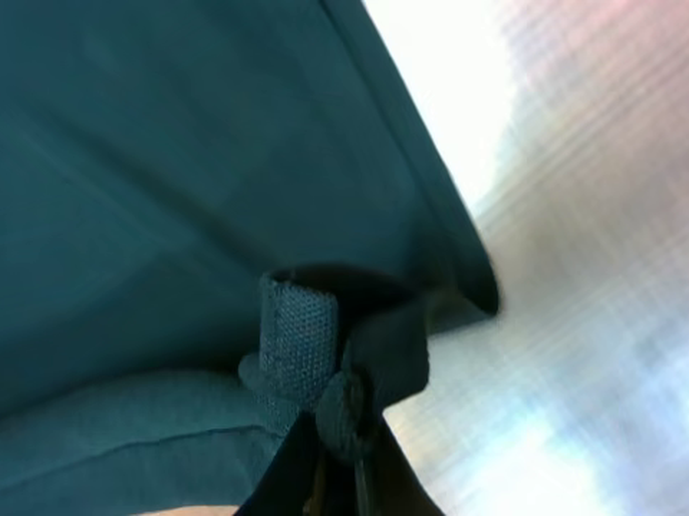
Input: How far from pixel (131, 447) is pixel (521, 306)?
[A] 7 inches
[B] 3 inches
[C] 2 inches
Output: [A]
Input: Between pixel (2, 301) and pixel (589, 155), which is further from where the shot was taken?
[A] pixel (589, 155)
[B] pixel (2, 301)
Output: [B]
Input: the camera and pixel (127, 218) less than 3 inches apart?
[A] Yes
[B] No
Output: [B]
